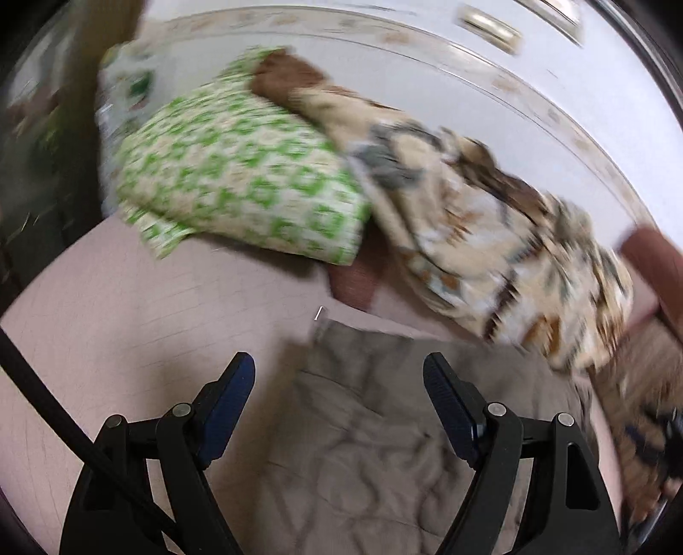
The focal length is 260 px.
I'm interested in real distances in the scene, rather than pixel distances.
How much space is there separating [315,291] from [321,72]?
47.4 centimetres

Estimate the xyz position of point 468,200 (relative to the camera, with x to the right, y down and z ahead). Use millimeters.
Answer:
(244, -160, 441)

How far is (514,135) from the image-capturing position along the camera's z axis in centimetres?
50.0

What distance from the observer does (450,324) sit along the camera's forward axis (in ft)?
1.57

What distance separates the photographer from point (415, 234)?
0.37 metres

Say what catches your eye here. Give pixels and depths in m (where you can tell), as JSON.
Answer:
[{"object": "green-and-white checked pillow", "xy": [243, 192], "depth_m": 0.329}, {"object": "leaf-patterned cream blanket", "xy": [491, 230], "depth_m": 0.432}, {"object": "pink quilted bed", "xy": [140, 342], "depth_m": 0.271}, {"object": "quilted grey-olive jacket", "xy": [367, 431]}]

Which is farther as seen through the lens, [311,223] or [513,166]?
[513,166]

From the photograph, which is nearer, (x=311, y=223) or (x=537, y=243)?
(x=311, y=223)

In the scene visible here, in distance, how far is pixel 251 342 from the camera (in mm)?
340

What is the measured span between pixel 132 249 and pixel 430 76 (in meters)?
0.76

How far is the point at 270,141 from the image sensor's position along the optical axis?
12.85 inches

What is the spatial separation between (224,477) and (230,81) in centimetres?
67.7

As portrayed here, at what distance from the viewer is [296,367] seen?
338 millimetres

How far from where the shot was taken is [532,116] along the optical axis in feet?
1.48

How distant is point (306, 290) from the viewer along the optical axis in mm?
456

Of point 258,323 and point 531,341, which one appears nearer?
point 258,323

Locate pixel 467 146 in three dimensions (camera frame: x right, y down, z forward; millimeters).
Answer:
(278, -301, 467)

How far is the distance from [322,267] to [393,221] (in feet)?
0.65
